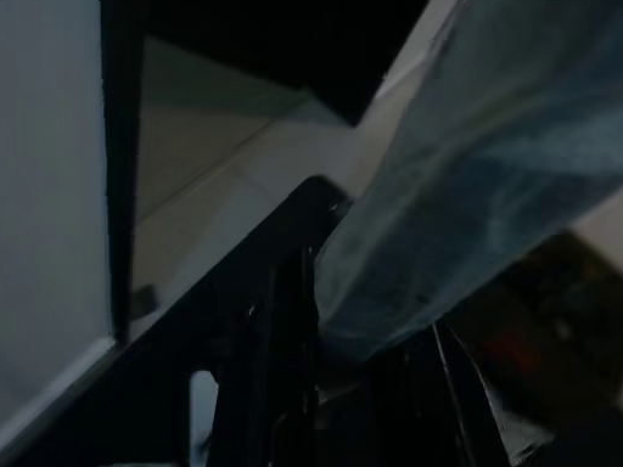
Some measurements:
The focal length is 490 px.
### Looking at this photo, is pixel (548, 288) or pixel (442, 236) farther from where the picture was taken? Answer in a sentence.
Pixel (548, 288) is further away.

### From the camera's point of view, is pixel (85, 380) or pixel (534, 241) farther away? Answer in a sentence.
I'd go with pixel (85, 380).

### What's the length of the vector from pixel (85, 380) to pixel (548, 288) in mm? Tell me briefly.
Somewhere around 837 millimeters.

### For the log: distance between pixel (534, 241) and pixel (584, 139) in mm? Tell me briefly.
Roughly 21 millimeters in a straight line.

